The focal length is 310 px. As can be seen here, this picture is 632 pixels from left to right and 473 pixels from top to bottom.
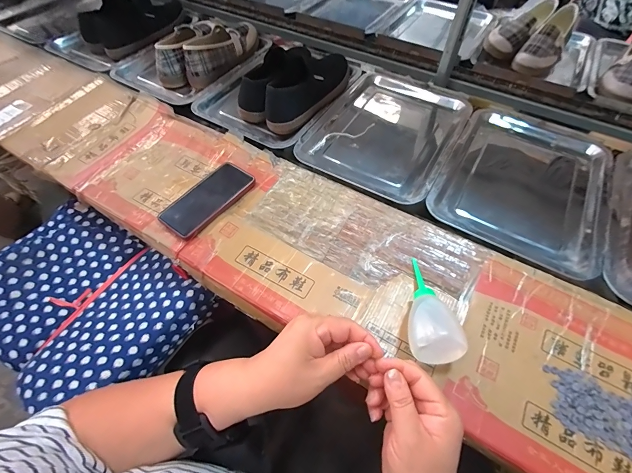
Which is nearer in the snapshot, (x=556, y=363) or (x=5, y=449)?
(x=5, y=449)

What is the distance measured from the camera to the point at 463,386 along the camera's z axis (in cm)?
38.6

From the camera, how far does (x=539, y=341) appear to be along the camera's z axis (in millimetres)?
417

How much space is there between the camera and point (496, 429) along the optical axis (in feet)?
1.193

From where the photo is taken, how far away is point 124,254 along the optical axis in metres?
0.611

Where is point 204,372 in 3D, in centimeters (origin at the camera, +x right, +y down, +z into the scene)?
(-11.0, 13.3, 30.8)

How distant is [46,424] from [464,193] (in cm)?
64.1

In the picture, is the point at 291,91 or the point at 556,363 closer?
the point at 556,363

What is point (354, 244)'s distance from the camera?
500 mm

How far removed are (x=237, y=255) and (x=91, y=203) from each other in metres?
0.310

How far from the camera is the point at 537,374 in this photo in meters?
0.395

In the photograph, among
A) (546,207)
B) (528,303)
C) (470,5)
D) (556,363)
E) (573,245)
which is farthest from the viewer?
(470,5)

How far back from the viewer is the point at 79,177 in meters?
0.607

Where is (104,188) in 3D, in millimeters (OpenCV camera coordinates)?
(-385, -87, 570)

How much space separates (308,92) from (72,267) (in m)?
0.573

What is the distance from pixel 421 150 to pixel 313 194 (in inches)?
9.89

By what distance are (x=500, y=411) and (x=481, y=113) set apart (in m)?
0.586

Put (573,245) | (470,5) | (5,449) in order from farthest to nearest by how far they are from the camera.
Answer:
(470,5)
(573,245)
(5,449)

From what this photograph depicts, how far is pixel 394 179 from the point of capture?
0.592 meters

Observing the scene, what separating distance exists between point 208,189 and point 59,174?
314 mm

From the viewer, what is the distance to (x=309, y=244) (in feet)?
1.649

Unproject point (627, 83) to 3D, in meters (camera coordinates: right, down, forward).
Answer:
(0.711, -0.350, 0.715)

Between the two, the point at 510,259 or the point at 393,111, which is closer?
the point at 510,259
